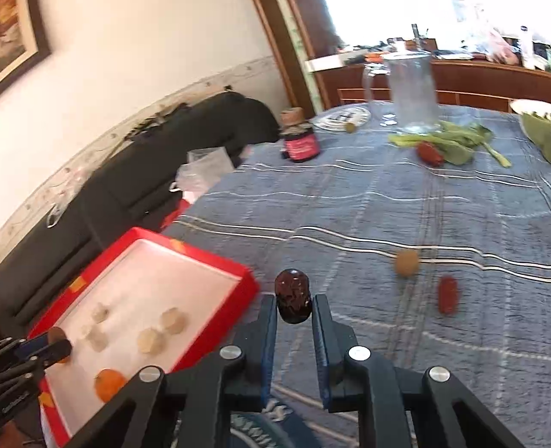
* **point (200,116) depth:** 114.8 centimetres
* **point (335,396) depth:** 6.2 centimetres
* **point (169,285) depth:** 27.6 centimetres
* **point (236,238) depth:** 31.8 centimetres
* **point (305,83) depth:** 138.8 centimetres
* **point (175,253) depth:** 31.7 centimetres
